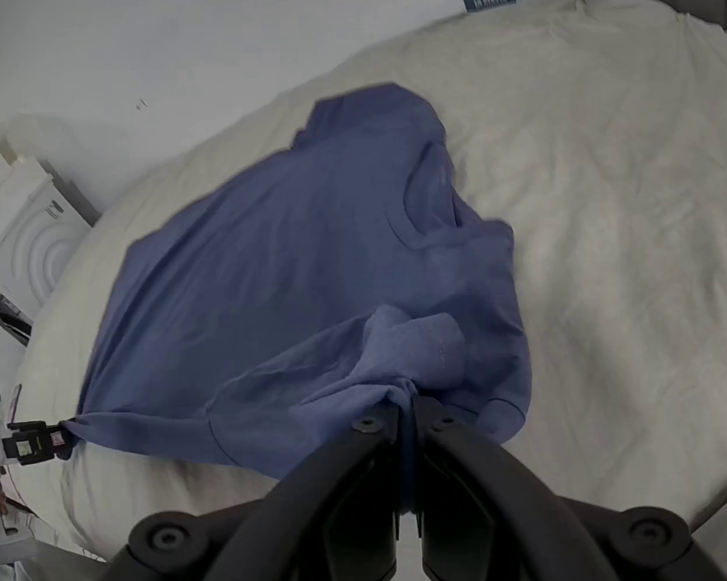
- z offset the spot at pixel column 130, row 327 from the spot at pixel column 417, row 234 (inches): 5.8
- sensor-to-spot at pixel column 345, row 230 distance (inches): 12.7
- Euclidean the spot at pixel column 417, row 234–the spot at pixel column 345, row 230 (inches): 3.2
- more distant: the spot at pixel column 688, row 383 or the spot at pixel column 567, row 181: spot at pixel column 567, row 181
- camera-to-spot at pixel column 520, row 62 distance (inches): 15.6
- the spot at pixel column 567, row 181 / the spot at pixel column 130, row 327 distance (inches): 22.7
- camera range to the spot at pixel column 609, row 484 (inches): 5.1
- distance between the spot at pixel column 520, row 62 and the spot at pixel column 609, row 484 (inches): 21.8
